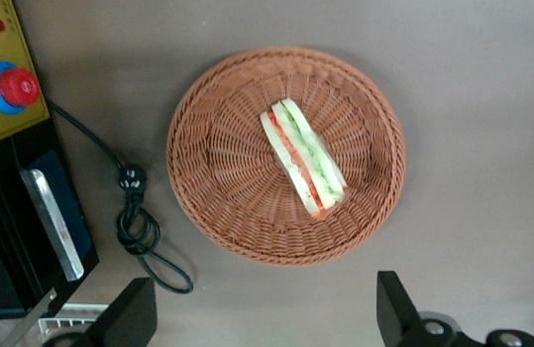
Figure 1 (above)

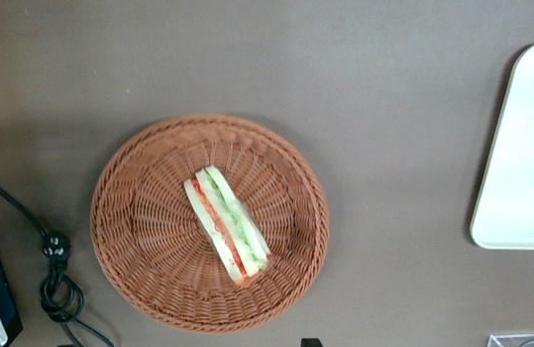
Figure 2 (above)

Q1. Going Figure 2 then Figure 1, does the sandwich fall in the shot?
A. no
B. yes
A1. A.

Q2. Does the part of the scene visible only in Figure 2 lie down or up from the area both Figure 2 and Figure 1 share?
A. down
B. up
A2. B.

